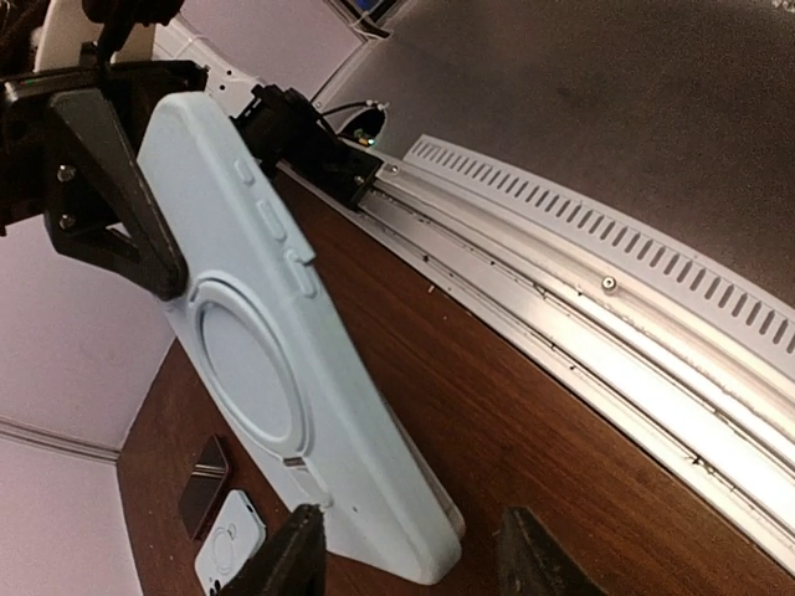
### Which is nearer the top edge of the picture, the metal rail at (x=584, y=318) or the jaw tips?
the metal rail at (x=584, y=318)

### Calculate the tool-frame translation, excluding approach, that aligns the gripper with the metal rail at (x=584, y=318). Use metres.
right: 0.119 meters / down: 0.031 meters

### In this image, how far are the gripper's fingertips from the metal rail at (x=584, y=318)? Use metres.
0.223 meters

